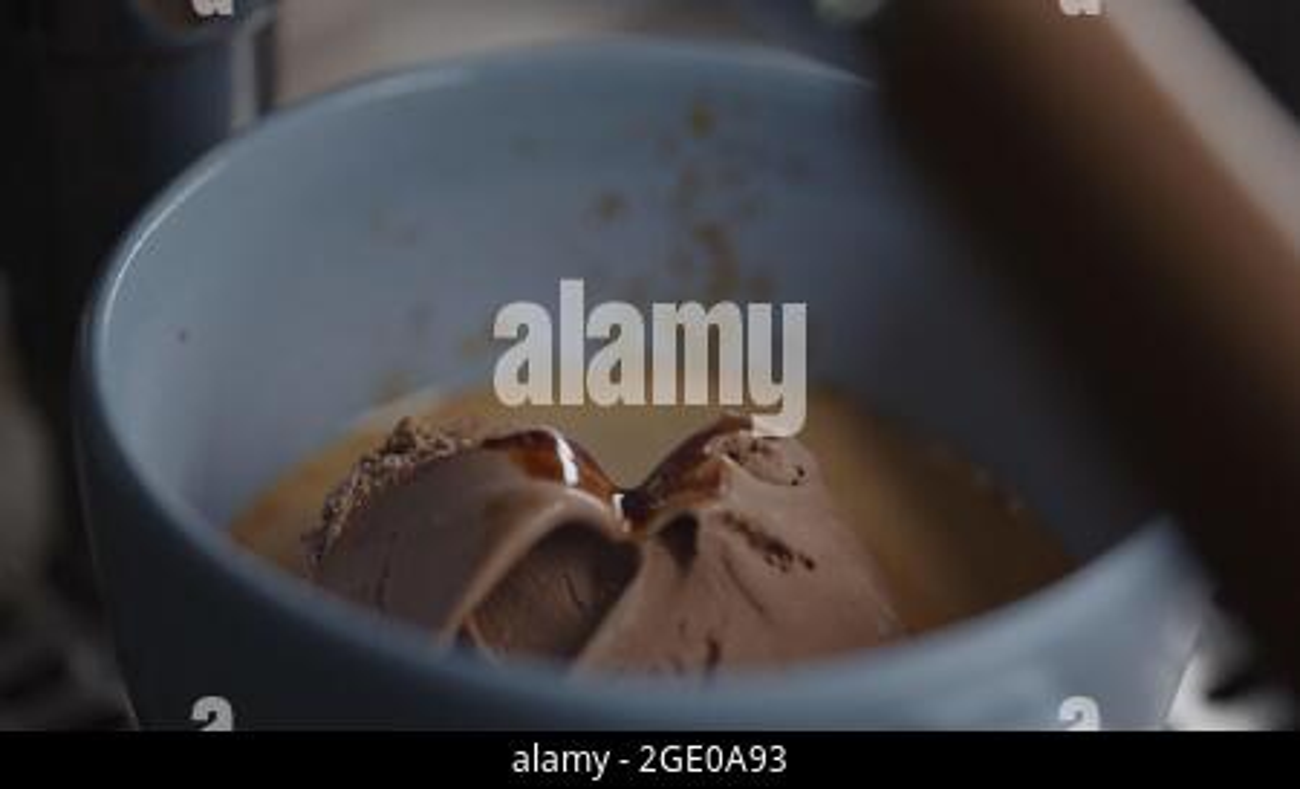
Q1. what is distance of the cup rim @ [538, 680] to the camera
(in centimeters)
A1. 23 centimeters

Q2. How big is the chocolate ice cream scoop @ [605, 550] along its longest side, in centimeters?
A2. 5 centimeters

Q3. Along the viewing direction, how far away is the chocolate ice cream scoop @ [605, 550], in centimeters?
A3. 26 centimeters

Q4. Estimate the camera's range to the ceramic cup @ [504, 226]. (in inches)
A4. 12 inches

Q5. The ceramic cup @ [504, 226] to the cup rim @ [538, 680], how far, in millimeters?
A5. 80 millimeters

